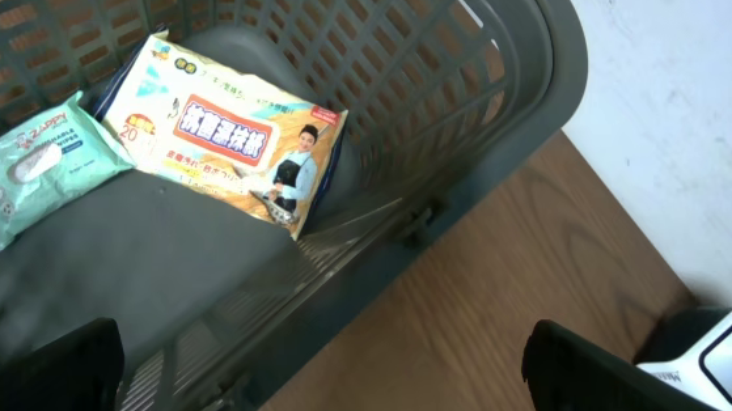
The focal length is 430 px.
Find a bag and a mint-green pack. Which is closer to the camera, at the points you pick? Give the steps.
Bag: at (218, 132), depth ≈ 39.3 cm
Mint-green pack: at (58, 155), depth ≈ 34.7 cm
Comparison: 34.7 < 39.3
Closer: mint-green pack
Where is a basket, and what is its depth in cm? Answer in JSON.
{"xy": [430, 42], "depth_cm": 30.4}
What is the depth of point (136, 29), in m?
0.372
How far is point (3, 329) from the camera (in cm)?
33.3
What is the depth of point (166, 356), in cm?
29.6
